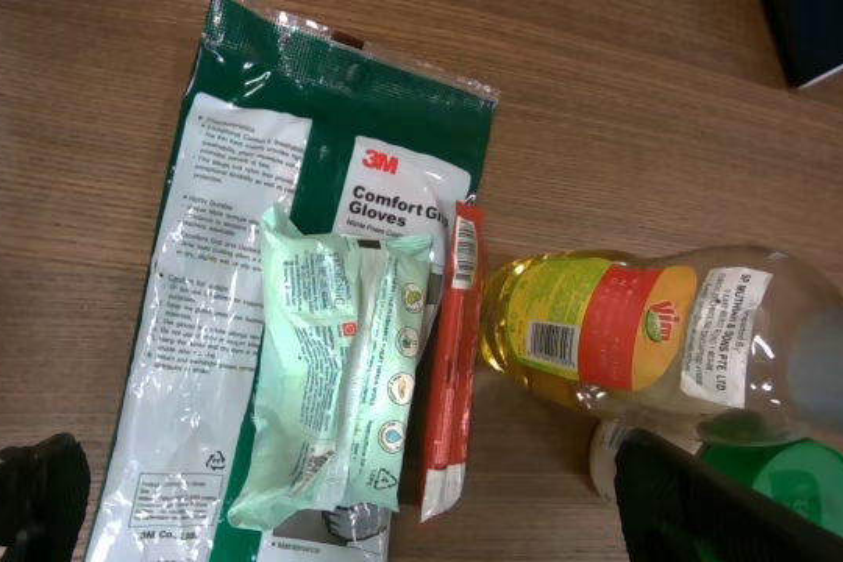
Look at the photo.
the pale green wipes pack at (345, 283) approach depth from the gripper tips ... 104 millimetres
